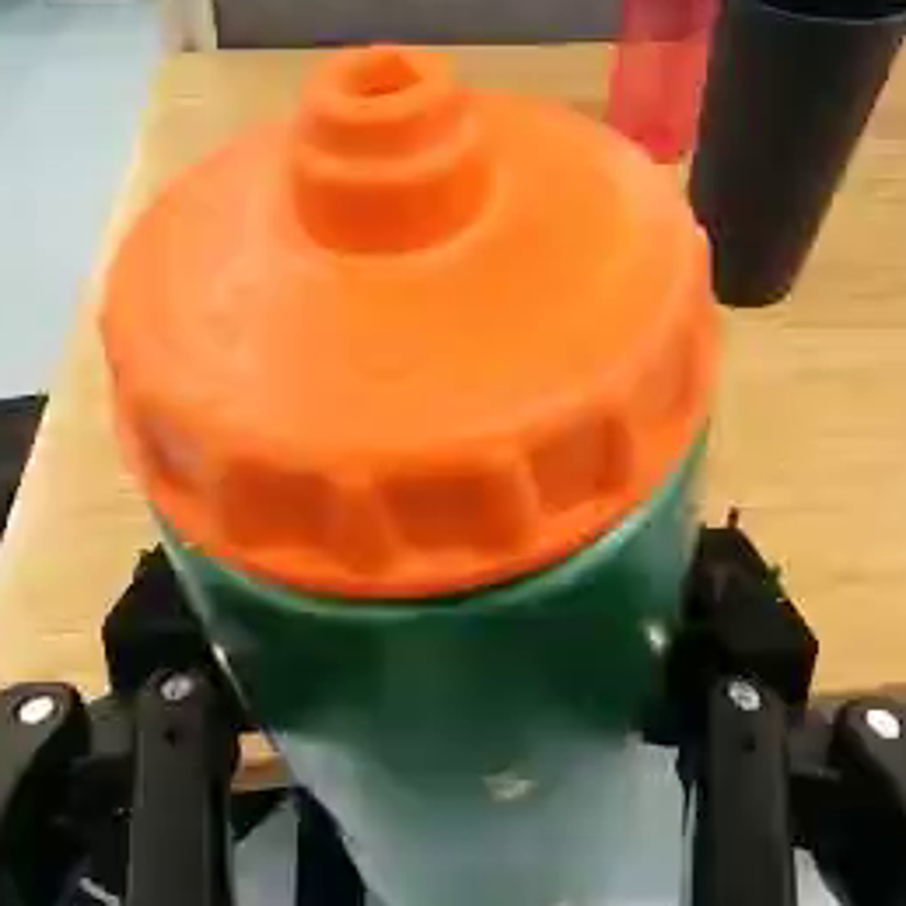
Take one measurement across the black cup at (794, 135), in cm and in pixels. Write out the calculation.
True size ≈ 7.3 cm
Edges: (706, 102), (847, 155)
Size in pixels = √((847 − 706)² + (155 − 102)²) = 151 px
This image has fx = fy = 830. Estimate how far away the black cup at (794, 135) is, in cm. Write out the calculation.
Distance = focal length × true size / size in pixels = 830 × 7.3 / 151 = 40.1 cm
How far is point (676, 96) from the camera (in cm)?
56.1
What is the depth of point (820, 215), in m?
0.441
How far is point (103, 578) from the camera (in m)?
0.334
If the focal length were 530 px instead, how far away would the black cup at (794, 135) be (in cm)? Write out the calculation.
Distance = focal length × true size / size in pixels = 530 × 7.3 / 151 = 25.6 cm
